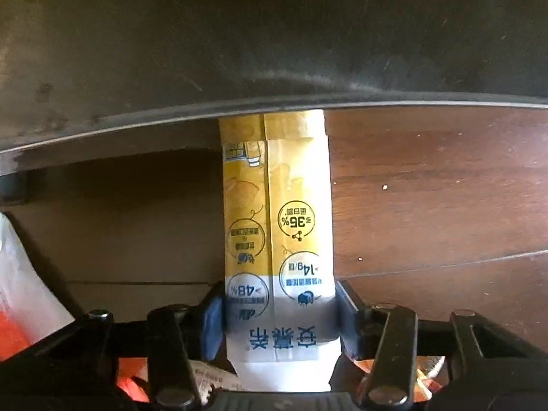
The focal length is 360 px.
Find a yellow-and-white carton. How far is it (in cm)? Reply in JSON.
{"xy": [276, 230], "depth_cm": 12.6}
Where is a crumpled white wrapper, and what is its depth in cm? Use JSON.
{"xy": [2, 263], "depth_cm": 17.4}
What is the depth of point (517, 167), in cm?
18.2
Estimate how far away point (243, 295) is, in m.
0.124
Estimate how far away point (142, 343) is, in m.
0.087
